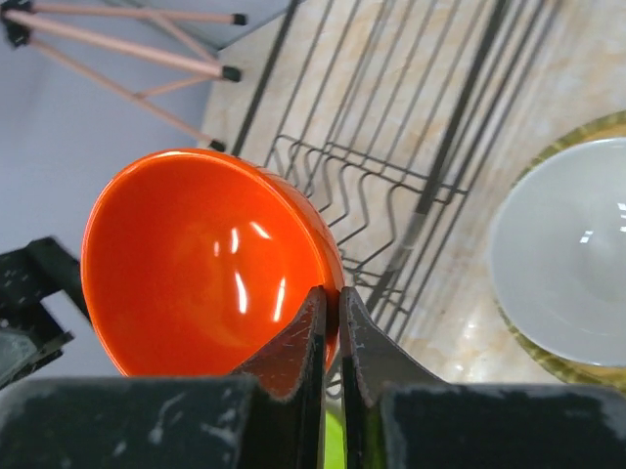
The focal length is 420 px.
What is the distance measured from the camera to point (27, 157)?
0.737 meters

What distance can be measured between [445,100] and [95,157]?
2.160 feet

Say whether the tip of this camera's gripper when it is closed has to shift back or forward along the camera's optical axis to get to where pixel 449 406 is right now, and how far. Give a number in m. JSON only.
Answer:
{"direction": "back", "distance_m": 0.117}

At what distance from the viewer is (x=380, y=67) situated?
0.476 metres

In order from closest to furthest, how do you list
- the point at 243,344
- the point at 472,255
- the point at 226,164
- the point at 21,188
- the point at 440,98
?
1. the point at 226,164
2. the point at 243,344
3. the point at 472,255
4. the point at 440,98
5. the point at 21,188

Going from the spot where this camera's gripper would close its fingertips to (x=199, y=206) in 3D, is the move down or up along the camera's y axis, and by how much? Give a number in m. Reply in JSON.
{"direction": "up", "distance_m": 0.033}

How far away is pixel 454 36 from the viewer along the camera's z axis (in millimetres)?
402

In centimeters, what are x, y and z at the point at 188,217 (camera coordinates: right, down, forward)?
(-5.2, -0.7, 18.4)

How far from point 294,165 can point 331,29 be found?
19.3 centimetres

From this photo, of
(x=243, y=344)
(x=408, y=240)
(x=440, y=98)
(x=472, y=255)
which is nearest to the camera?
(x=243, y=344)

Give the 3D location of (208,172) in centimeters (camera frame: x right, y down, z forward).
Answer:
(-3.9, -2.4, 16.4)

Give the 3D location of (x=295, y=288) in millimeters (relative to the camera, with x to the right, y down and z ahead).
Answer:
(-7, 23, 183)

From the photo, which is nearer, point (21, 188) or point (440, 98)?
point (440, 98)

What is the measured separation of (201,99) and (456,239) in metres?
0.709

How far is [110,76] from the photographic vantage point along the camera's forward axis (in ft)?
2.621

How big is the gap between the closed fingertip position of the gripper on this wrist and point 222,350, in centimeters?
7.3

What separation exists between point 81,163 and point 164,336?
708 millimetres

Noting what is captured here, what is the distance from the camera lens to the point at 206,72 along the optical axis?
1.865 ft

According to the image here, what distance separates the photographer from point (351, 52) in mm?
527

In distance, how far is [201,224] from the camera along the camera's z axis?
18.7cm

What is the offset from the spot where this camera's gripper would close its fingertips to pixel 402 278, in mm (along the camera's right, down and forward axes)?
(75, 20, 240)

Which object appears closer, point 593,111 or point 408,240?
point 408,240

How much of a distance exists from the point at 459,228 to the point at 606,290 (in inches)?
5.04

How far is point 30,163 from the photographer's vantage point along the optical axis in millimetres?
742

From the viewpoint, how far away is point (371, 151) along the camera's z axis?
1.503 feet

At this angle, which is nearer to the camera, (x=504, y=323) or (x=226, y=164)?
(x=226, y=164)

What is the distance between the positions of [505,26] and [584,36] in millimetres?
75
